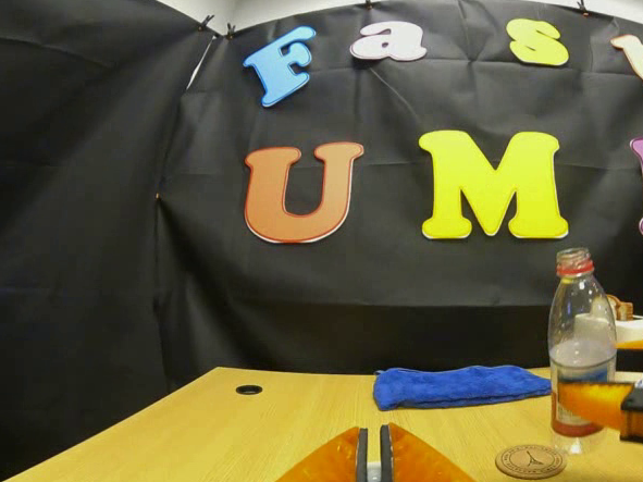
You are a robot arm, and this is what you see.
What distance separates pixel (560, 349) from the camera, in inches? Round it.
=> 7 inches
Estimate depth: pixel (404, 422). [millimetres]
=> 446 millimetres
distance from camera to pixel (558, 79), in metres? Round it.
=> 0.72 metres
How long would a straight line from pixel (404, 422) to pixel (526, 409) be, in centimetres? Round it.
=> 21 centimetres
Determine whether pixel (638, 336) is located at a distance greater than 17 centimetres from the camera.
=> Yep
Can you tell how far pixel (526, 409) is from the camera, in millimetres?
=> 432 millimetres
